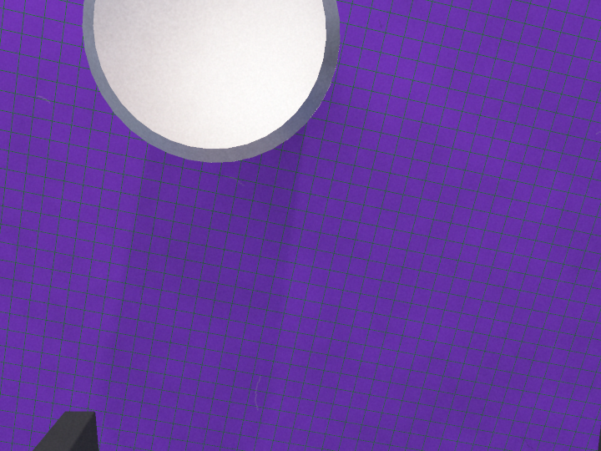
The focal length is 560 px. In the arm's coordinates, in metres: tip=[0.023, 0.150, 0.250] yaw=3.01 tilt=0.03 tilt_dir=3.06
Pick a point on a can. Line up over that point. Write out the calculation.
Can: pixel (212, 70)
Going straight down, the gripper lands at: (305, 234)
Error right in the image ≈ -0.030 m
Error up in the image ≈ 0.071 m
Image right, in the arm's axes = (cos(yaw), sin(yaw)) = (cos(3.01), sin(3.01)) = (-0.991, 0.131)
Image up, in the arm's axes = (-sin(yaw), cos(yaw)) = (-0.131, -0.991)
Move = error right * image right + error up * image up = -0.030 * (-0.991, 0.131) + 0.071 * (-0.131, -0.991) = (0.020, -0.074) m
Goal = tip + move = (0.023, 0.150) + (0.020, -0.074) = (0.043, 0.076) m
Length of the move = sqrt(0.020^2 + (-0.074)^2) = 0.077 m
Lined up before the move (within 0.02 m)? 0.077 >= 0.02, so no
